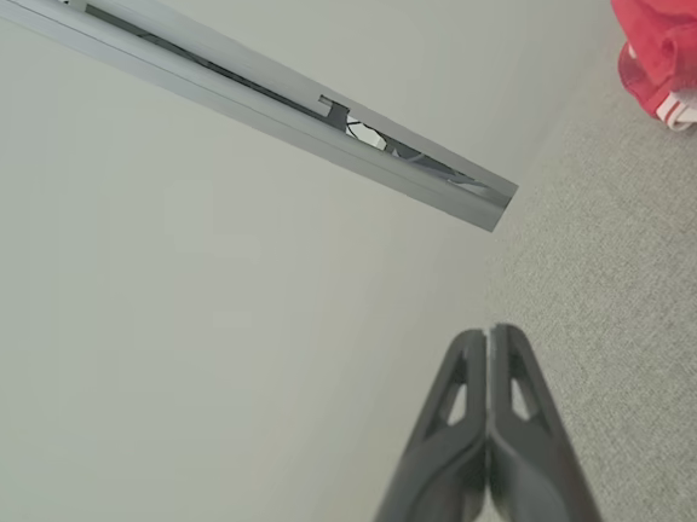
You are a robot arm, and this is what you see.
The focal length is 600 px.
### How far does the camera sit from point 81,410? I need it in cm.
approximately 85.7cm

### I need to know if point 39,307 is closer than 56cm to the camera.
no

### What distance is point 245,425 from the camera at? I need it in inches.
approximately 34.6in

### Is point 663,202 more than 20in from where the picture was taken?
no

